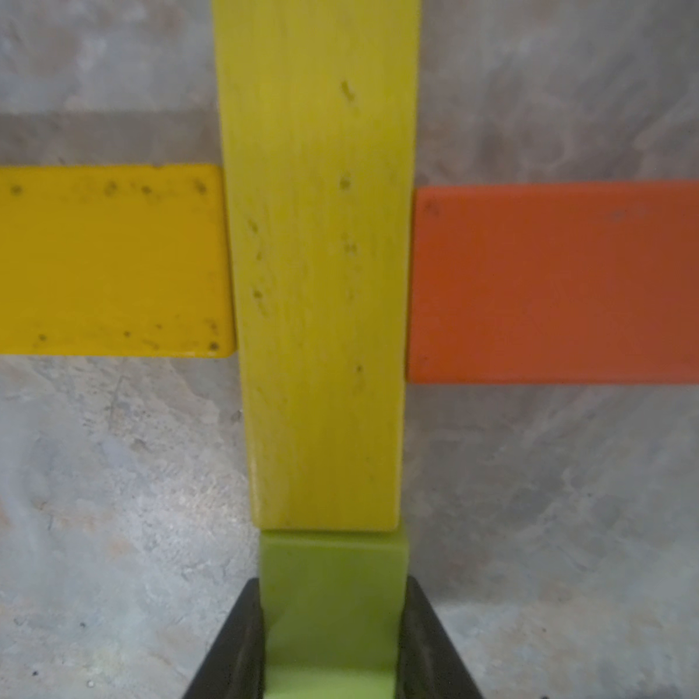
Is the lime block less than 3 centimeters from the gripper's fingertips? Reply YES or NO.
YES
